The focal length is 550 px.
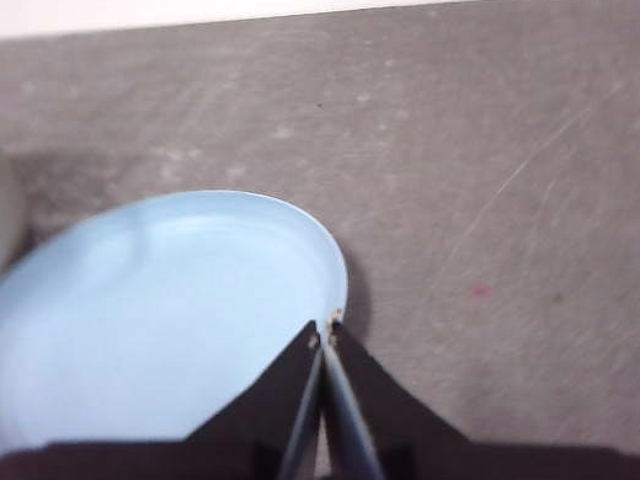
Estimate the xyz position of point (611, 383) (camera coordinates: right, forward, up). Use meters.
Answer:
(0.125, 0.239, -0.061)

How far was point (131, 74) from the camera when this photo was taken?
0.637 meters

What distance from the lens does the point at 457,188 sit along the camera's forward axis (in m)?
0.366

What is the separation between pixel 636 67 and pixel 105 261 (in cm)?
45.0

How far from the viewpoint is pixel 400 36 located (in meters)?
0.610

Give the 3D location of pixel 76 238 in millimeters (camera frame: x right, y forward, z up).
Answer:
(-150, 346, 1)

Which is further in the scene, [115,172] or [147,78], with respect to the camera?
[147,78]

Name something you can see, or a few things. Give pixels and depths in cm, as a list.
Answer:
- blue plate (143, 316): 31.1 cm

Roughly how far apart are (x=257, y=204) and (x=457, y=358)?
15.6 centimetres

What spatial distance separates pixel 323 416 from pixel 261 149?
1.150ft

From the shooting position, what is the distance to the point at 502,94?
0.464 metres

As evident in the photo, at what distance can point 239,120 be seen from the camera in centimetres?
50.0

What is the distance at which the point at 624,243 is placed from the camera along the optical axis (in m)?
0.304

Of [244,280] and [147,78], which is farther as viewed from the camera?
[147,78]

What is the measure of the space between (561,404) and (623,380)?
3.0 cm

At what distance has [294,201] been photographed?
0.385 m

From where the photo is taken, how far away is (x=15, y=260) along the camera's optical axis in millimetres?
337

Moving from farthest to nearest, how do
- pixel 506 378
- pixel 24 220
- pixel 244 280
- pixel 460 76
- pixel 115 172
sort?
pixel 460 76 → pixel 115 172 → pixel 24 220 → pixel 244 280 → pixel 506 378
